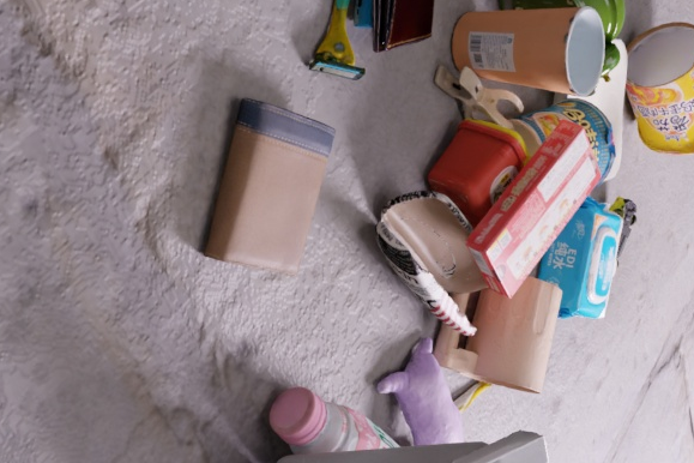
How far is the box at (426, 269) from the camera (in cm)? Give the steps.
Edge pixels: (376, 222), (476, 332)
Physical size: about 12.9 cm
Apparent size = sqrt((476 - 376)^2 + (332 - 222)^2) = 149 px
Focal length: about 1100 px
Distance = focal length * physical size / apparent size = 1100 * 12.9 / 149 = 95.2 cm
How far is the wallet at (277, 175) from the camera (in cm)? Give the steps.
Edge pixels: (288, 110), (249, 266)
Physical size: about 11.5 cm
Apparent size = sqrt((288 - 249)^2 + (266 - 110)^2) = 161 px
Distance = focal length * physical size / apparent size = 1100 * 11.5 / 161 = 78.6 cm
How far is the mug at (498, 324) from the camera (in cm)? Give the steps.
Edge pixels: (438, 328), (550, 352)
Physical size: about 11.1 cm
Apparent size = sqrt((550 - 438)^2 + (352 - 328)^2) = 115 px
Distance = focal length * physical size / apparent size = 1100 * 11.1 / 115 = 106.2 cm
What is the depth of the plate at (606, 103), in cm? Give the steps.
Edge pixels: (613, 39), (604, 181)
Physical size: about 15.7 cm
Apparent size = sqrt((613 - 604)^2 + (181 - 39)^2) = 142 px
Distance = focal length * physical size / apparent size = 1100 * 15.7 / 142 = 121.6 cm
